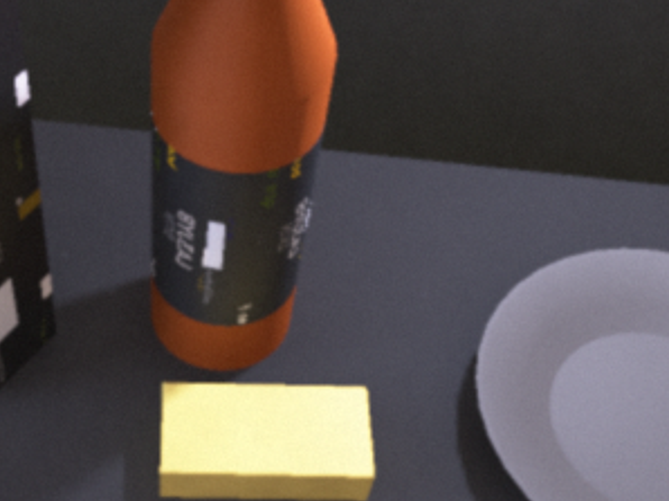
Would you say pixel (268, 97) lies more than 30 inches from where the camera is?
No.

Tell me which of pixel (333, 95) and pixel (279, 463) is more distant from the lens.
Pixel (333, 95).

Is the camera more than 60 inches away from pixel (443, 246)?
No.

